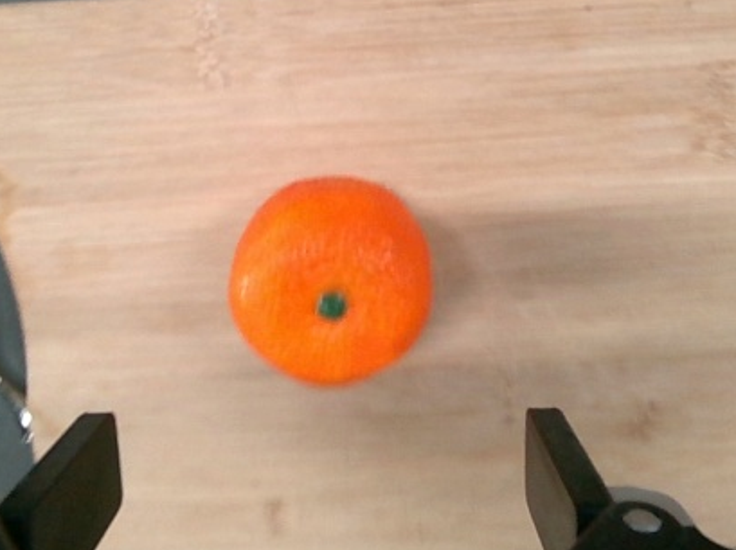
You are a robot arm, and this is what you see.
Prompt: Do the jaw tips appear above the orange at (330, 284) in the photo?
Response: No.

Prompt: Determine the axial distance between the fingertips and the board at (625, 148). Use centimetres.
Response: Looks like 9.8 centimetres.

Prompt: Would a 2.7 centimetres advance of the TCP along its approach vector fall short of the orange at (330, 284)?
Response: Yes

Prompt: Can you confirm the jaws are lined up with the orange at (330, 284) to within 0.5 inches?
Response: No

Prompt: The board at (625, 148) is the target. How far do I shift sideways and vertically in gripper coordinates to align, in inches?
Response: The in-plane displacement from the gripper axis to the board at (625, 148) amounts to 4.1 inches right and 2.8 inches up.

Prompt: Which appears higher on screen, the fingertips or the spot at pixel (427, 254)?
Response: The spot at pixel (427, 254) is higher in the camera image.

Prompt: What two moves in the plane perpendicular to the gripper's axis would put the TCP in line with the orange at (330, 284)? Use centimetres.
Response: Move the gripper 0.2 centimetres left and 2.9 centimetres up.

